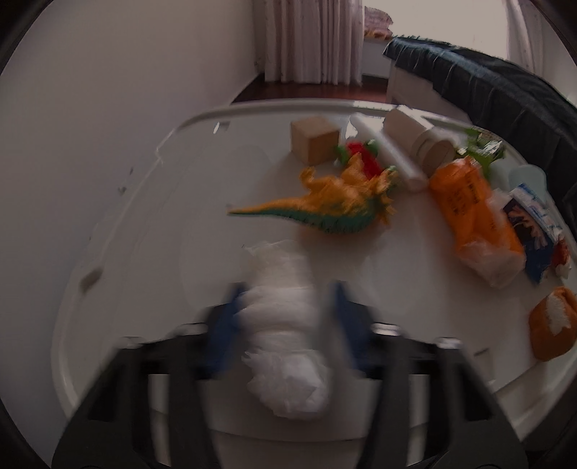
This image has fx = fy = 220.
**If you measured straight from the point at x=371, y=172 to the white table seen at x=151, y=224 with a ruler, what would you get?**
19.9 centimeters.

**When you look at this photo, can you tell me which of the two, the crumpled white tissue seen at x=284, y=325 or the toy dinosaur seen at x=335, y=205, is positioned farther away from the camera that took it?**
The toy dinosaur.

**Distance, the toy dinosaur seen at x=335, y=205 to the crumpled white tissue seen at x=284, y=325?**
8.1 centimeters.

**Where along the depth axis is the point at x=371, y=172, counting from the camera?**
18.0 centimeters.

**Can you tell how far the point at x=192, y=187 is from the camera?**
19.7 centimeters.

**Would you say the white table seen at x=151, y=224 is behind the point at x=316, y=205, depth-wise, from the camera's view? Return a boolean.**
True

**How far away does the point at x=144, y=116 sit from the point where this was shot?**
45.0 centimeters.

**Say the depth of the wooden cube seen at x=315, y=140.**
18.8 centimeters.

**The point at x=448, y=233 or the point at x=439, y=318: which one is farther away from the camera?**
The point at x=448, y=233.

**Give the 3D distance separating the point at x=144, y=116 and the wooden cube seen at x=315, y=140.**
55.3 centimeters.

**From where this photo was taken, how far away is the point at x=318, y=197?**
14.1 centimeters.

